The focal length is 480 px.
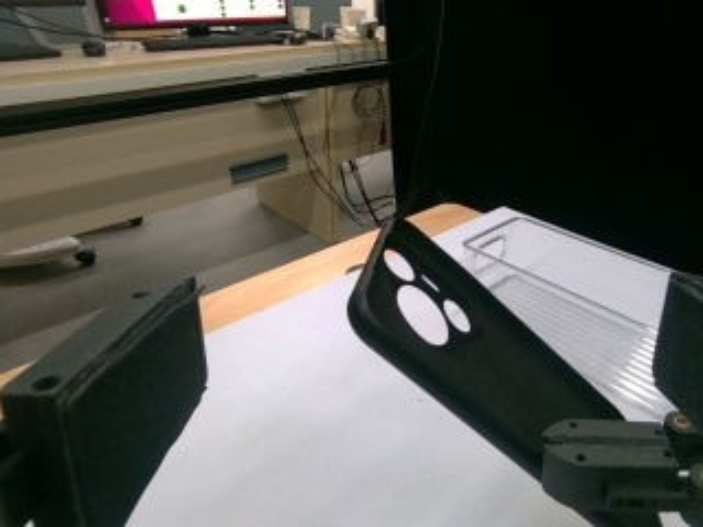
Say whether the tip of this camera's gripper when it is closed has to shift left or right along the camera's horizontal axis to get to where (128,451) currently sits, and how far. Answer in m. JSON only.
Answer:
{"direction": "left", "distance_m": 0.048}

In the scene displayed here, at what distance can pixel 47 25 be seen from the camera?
1.473 m

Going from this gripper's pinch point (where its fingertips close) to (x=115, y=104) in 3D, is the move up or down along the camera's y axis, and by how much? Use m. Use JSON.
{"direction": "up", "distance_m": 0.330}

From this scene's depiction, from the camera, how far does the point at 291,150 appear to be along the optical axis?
5.397 ft

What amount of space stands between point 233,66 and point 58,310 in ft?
3.206

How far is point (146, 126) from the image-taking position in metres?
1.339

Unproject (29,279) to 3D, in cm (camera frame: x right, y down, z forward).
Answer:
(-116.1, 5.9, 177.4)

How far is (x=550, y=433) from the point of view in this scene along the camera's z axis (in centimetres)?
15.9

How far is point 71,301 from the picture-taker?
1.644 metres

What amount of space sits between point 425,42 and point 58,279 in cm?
150.8

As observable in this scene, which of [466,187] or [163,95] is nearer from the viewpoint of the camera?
[163,95]

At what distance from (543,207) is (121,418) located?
4.906ft

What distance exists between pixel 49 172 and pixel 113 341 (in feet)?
4.644

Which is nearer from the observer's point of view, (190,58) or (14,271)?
(190,58)

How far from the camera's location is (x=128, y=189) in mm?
1388

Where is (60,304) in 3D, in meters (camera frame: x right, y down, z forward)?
(-0.972, 0.136, 1.638)

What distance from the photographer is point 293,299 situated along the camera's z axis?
0.507m

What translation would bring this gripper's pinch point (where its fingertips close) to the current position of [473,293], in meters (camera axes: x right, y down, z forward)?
(0.041, 0.008, 0.110)

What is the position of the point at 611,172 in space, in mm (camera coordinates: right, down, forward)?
(681, -239, 1204)

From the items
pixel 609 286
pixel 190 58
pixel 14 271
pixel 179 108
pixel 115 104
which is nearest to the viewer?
pixel 609 286

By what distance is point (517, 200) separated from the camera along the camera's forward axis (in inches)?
58.61

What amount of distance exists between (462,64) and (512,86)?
174 millimetres

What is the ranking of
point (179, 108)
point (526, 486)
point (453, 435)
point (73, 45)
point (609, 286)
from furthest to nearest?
point (73, 45) > point (179, 108) > point (609, 286) > point (453, 435) > point (526, 486)

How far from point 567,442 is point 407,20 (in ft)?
4.701

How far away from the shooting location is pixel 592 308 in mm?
471

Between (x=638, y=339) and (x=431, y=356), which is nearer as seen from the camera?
(x=431, y=356)

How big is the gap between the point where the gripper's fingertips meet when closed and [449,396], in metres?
0.060
